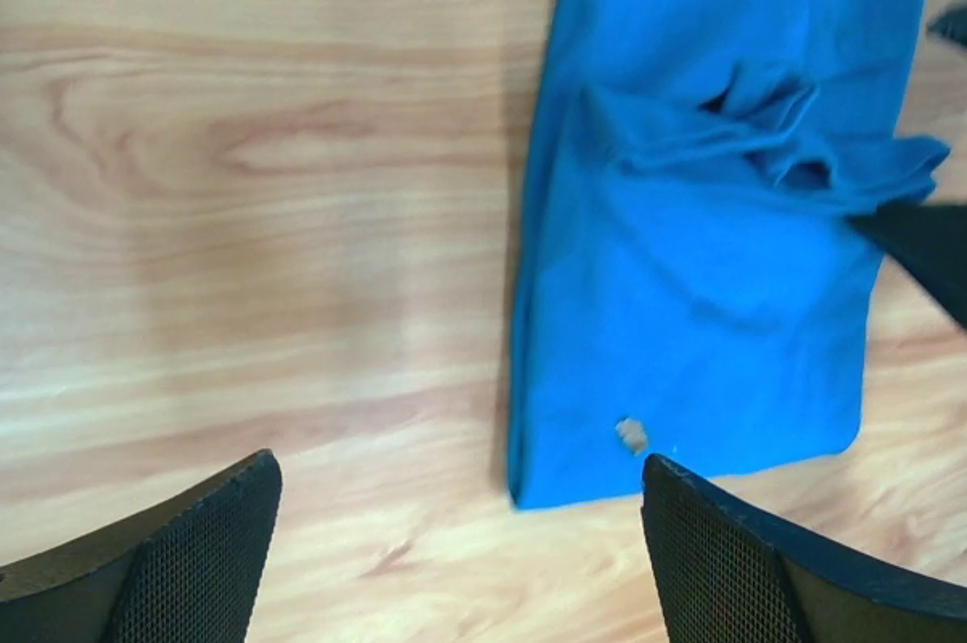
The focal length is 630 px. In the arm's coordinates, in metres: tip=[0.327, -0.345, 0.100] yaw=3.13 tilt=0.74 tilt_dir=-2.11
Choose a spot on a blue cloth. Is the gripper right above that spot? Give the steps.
Blue cloth: pixel (711, 135)
Spot straight below the gripper: (358, 392)
Gap right in the picture ≈ 0.107 m
Gap up in the picture ≈ 0.088 m
Picture right, in the arm's axes = (cos(yaw), sin(yaw)) = (cos(3.13), sin(3.13)) = (-1.000, 0.012)
Picture up, in the arm's axes = (-sin(yaw), cos(yaw)) = (-0.012, -1.000)
Move = gap right × picture right + gap up × picture up = 0.107 × (-1.000, 0.012) + 0.088 × (-0.012, -1.000) = (-0.108, -0.087) m
Target = tip + move = (0.327, -0.345) + (-0.108, -0.087) = (0.219, -0.432) m
Length of the move = √((-0.108)² + (-0.087)²) = 0.139 m
Lined up (within 0.02 m)? 0.139 ≥ 0.02, so no
